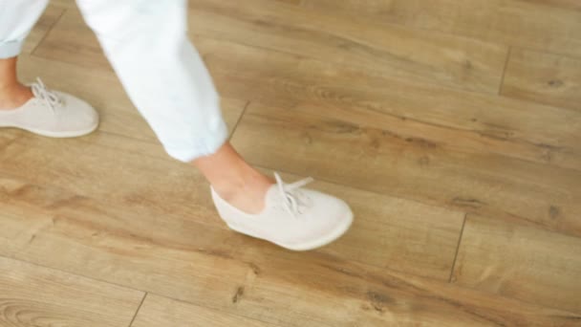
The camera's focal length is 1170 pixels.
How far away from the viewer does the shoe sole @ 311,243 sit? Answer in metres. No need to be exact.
Maybe 2.1 m.
